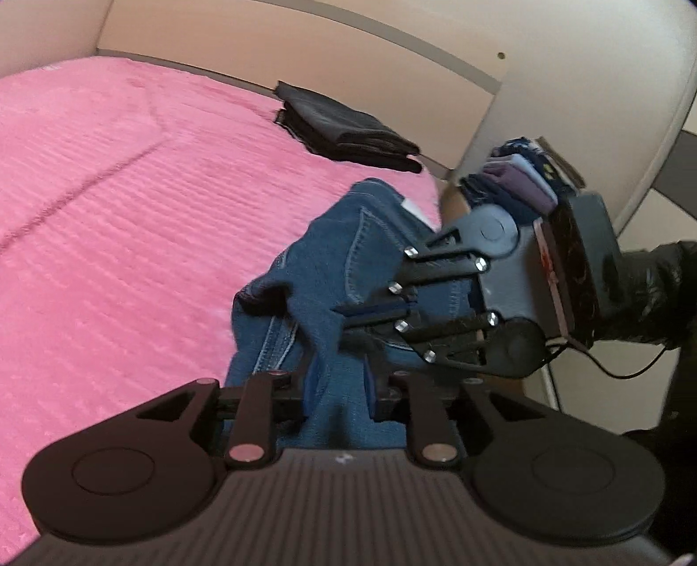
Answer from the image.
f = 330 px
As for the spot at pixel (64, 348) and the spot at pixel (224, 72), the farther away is the spot at pixel (224, 72).
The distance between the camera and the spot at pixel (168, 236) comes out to 28.8 centimetres.
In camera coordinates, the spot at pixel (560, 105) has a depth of 77.5 centimetres.
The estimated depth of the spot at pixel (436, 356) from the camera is 23.2 centimetres.
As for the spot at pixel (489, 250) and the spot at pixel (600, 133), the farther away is the spot at pixel (600, 133).
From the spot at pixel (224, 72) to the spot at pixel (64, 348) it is 97.8 centimetres.
